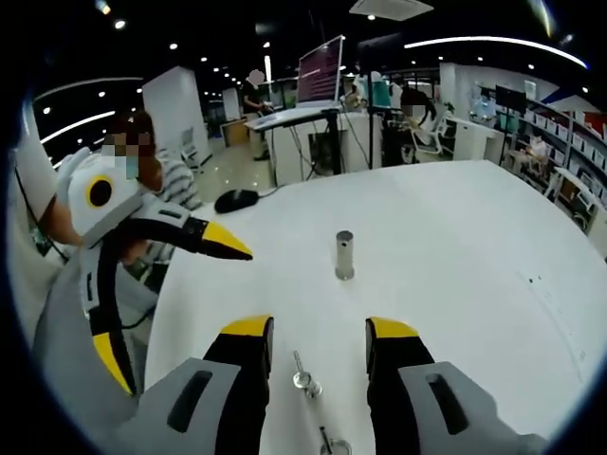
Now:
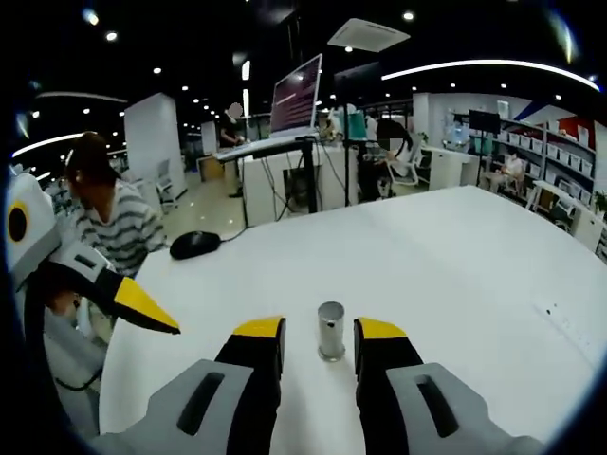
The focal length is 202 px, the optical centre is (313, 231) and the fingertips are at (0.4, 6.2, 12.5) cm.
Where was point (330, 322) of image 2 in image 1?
[344, 242]
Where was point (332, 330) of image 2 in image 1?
[345, 249]
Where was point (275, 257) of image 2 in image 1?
[305, 209]
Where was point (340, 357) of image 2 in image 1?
[351, 277]
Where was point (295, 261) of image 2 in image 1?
[321, 212]
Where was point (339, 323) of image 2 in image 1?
[349, 244]
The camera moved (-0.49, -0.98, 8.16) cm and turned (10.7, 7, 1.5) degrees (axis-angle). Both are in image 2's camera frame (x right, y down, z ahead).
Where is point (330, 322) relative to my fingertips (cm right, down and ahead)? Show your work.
Match in image 1: (344, 242)
Lens distortion: too large to triangulate
Depth by eye: about 12.9 cm
Right of the camera: about 1.2 cm
Down from the camera: about 6.3 cm
From the fingertips = (right, down, depth) - fingertips = (1.2, 6.3, 12.9) - (0.4, 6.2, 12.5) = (0.8, 0.1, 0.4) cm
Between the fingers? yes
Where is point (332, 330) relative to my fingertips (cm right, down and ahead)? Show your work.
Match in image 1: (345, 249)
Lens distortion: too large to triangulate
Depth by eye: about 13.3 cm
Right of the camera: about 1.4 cm
Down from the camera: about 7.1 cm
From the fingertips = (right, down, depth) - fingertips = (1.4, 7.1, 13.3) - (0.4, 6.2, 12.5) = (1.0, 0.9, 0.8) cm
Between the fingers? maybe
